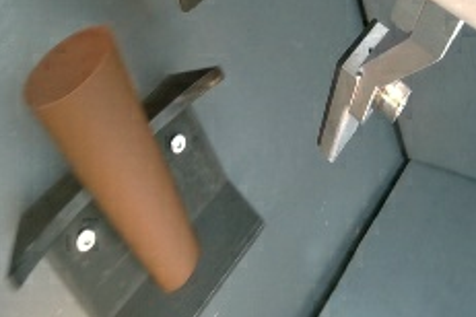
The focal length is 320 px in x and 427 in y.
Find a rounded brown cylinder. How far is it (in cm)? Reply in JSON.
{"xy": [81, 91], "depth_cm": 10.7}
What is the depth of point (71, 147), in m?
0.117
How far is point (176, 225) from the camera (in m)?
0.187
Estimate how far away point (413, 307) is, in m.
0.321
